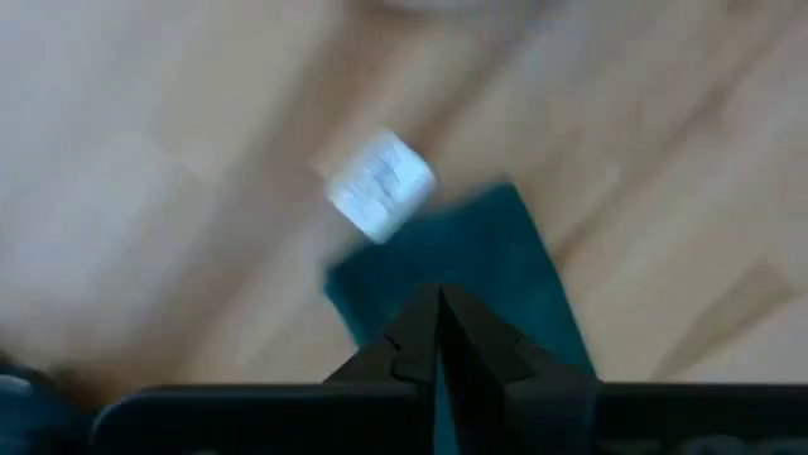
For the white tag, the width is 5.2 cm.
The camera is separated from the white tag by 23.1 cm.
